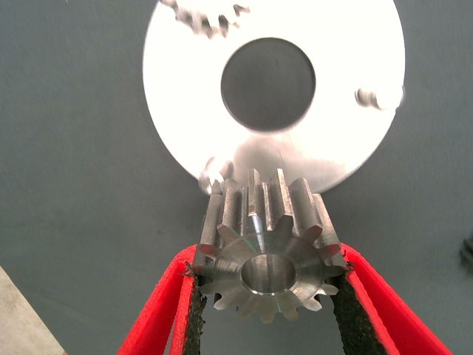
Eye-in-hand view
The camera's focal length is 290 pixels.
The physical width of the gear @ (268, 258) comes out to four centimetres.
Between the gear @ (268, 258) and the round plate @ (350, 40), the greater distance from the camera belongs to the round plate.
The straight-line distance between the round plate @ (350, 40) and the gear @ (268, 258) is eleven centimetres.
